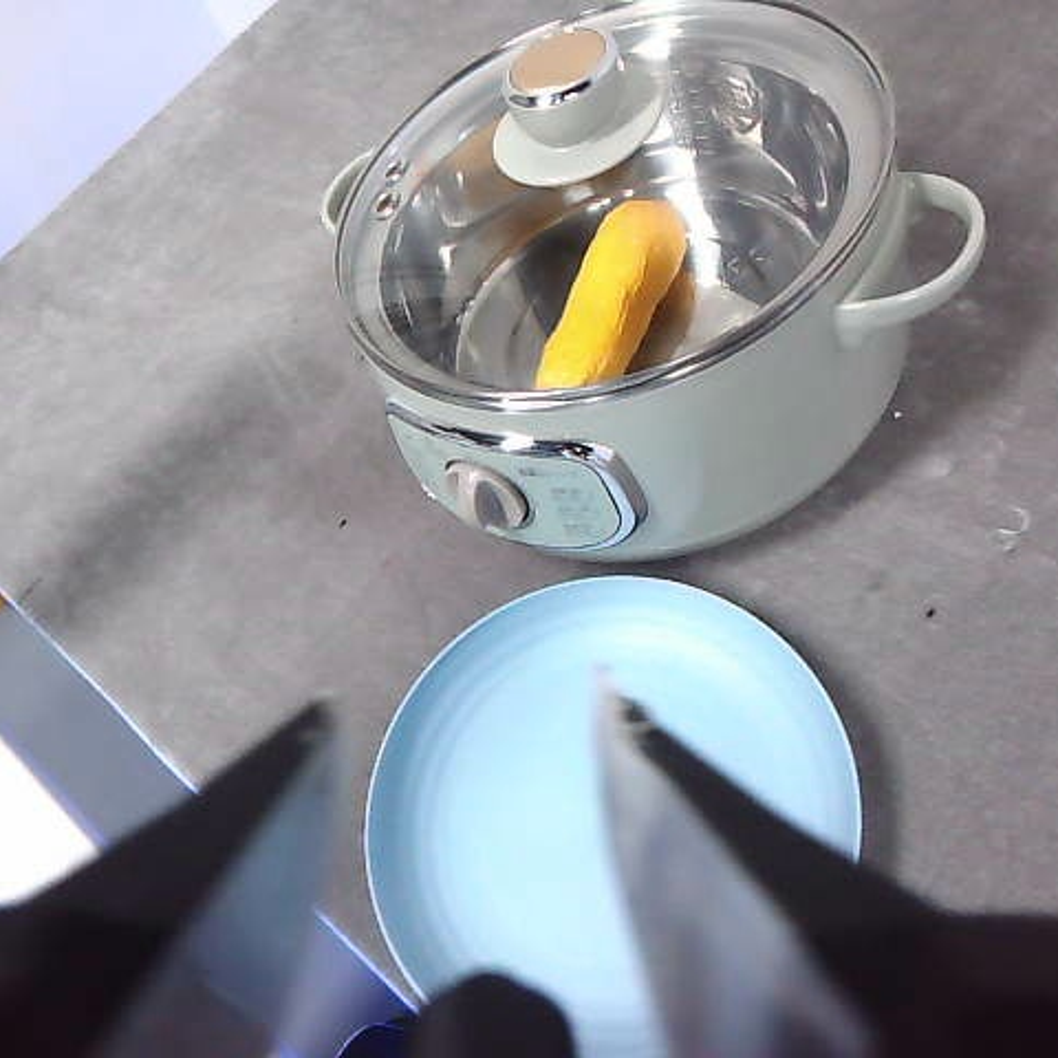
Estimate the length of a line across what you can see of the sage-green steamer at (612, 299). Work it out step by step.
Actual size ≈ 24.2 cm
Opposite edges: (399, 453), (891, 99)
Size in the image = sqrt((891 - 399)^2 + (453 - 99)^2) = 606 px
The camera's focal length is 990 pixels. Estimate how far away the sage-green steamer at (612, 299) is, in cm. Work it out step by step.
Distance = focal length * actual size / size in the image = 990 * 24.2 / 606 = 39.5 cm
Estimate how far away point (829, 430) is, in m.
0.409
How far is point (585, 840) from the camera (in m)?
0.411
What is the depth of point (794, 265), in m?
0.476
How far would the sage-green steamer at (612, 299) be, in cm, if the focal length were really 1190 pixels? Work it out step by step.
Distance = focal length * actual size / size in the image = 1190 * 24.2 / 606 = 47.5 cm
